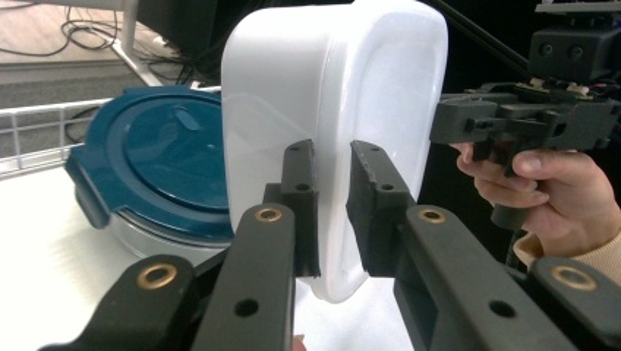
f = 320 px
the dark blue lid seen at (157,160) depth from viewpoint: 0.199 m
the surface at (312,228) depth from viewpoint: 0.083 m
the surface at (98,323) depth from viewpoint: 0.048 m
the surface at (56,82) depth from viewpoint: 1.385 m
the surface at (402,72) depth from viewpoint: 0.172 m
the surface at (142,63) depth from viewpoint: 1.746 m
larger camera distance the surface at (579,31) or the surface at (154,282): the surface at (579,31)
